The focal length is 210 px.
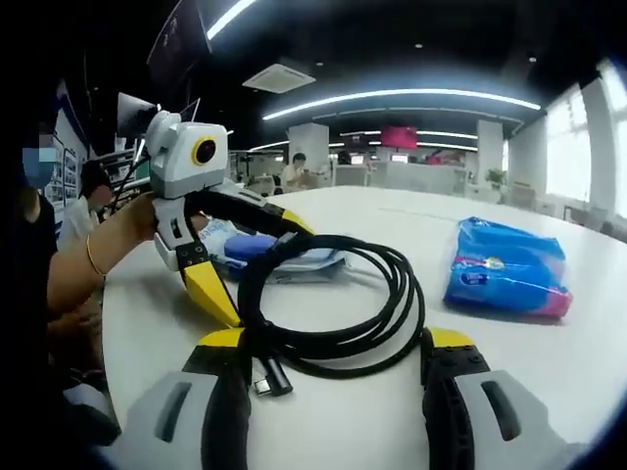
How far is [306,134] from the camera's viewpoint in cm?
468.5

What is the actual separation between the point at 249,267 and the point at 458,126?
593.3 centimetres

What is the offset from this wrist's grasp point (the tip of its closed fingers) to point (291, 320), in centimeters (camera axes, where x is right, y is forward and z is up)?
(-4.1, 1.1, -0.3)

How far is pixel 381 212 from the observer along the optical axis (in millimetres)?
475

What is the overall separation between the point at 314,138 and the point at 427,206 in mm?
4831

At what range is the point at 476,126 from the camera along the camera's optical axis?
12.779 feet

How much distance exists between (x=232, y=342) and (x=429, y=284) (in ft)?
0.558

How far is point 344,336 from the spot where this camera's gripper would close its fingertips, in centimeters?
2.4

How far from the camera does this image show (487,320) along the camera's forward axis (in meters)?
0.121

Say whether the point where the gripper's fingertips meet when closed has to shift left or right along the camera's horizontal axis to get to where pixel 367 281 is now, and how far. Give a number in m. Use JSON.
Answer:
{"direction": "right", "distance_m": 0.021}

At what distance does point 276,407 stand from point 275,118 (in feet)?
18.319

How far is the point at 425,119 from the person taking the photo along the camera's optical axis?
4.341 metres

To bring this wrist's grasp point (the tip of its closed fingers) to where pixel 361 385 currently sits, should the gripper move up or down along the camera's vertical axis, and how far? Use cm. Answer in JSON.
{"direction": "down", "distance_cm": 2.0}

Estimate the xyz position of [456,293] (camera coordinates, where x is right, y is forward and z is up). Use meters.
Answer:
(0.095, 0.138, -0.042)

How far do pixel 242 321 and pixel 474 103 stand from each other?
17.605ft

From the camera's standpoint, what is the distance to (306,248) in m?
0.194

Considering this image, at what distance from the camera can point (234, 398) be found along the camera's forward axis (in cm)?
5.3

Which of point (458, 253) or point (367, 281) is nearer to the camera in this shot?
point (458, 253)

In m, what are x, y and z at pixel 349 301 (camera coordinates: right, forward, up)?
(0.013, 0.161, -0.050)

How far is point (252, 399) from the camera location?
0.075 m

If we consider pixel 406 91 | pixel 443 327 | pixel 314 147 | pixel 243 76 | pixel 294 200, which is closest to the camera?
pixel 443 327

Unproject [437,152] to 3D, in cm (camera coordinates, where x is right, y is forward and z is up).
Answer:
(271.2, 462.3, 226.3)

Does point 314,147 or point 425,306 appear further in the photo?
point 314,147

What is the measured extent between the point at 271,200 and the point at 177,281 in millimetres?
558

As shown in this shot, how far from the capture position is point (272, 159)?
4.839 metres

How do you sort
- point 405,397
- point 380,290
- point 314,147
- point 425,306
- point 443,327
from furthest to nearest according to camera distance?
point 314,147, point 380,290, point 425,306, point 443,327, point 405,397

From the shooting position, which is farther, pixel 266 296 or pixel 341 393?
pixel 266 296
